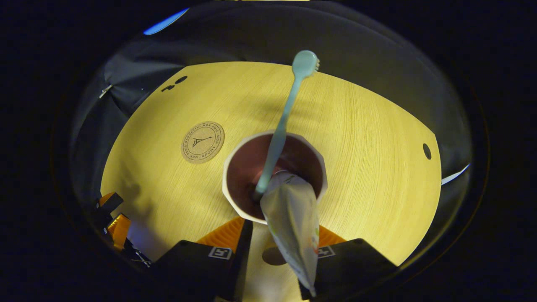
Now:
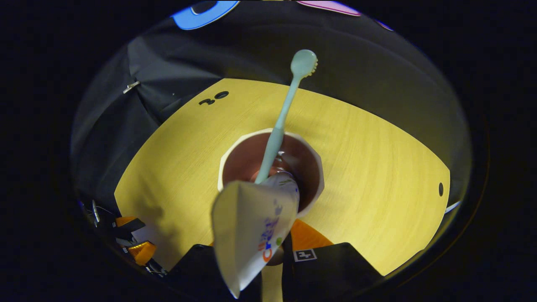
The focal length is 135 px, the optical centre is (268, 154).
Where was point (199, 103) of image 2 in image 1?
[162, 90]
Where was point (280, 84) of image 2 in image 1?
[233, 61]
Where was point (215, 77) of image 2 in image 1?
[178, 66]
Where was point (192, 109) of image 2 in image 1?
[158, 97]
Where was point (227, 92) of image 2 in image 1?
[186, 76]
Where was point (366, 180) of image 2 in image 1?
[315, 130]
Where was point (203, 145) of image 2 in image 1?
[163, 123]
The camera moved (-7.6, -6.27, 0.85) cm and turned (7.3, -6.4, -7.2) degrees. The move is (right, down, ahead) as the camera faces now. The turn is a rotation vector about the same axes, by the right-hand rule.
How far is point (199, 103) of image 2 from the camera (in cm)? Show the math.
Match in image 1: (162, 90)
Lens distortion: too large to triangulate
Estimated depth ~ 42.0 cm
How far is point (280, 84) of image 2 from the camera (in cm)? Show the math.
Match in image 1: (233, 61)
Lens distortion: too large to triangulate
Estimated depth ~ 40.5 cm
